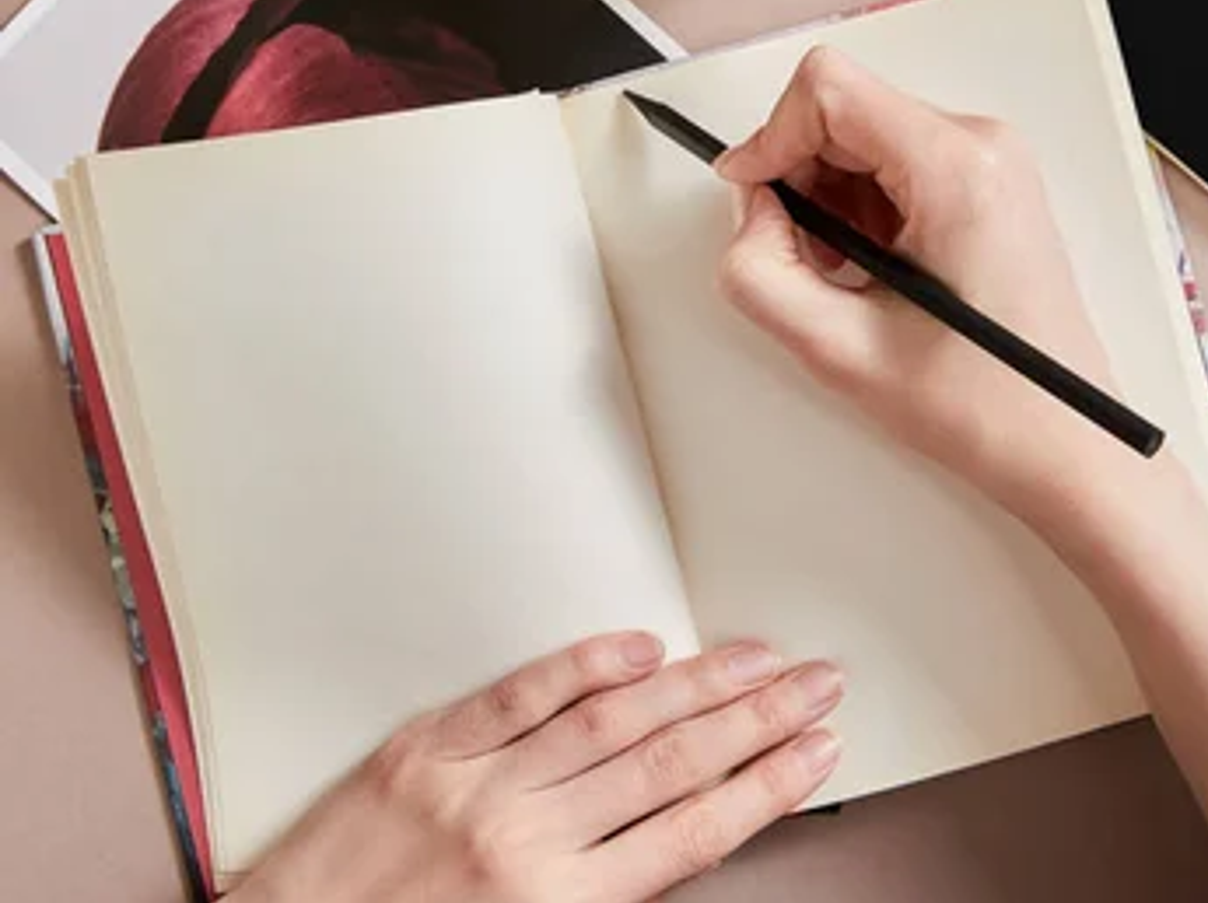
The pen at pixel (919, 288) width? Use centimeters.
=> About 0.8 centimeters.
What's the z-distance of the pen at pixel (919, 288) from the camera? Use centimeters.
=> Somewhere near 69.0 centimeters.
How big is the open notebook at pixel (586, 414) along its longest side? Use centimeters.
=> That's around 28.5 centimeters.
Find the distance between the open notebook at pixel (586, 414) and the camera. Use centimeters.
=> I'd estimate 72.9 centimeters.
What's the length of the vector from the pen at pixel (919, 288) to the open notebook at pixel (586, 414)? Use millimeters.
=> About 100 millimeters, straight-line.
